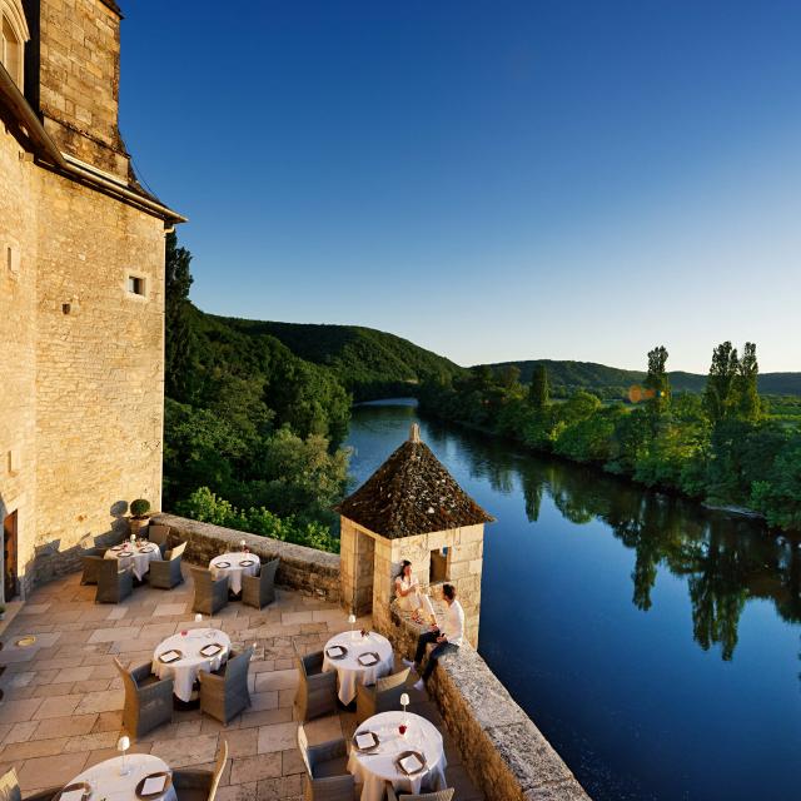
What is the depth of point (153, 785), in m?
3.459
